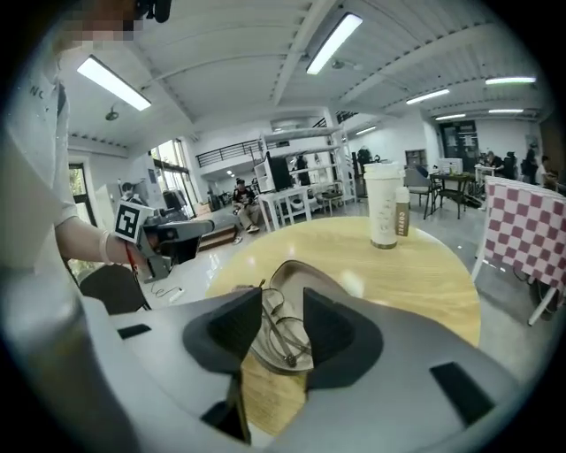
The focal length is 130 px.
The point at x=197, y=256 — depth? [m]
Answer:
2.356 m
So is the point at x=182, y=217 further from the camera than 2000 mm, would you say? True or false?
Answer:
True
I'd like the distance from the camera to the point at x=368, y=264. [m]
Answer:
0.243 m
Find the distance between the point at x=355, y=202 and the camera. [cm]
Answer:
307.4 cm
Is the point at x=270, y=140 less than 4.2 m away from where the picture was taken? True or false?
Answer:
True
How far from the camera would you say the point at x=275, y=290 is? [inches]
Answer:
8.9 in
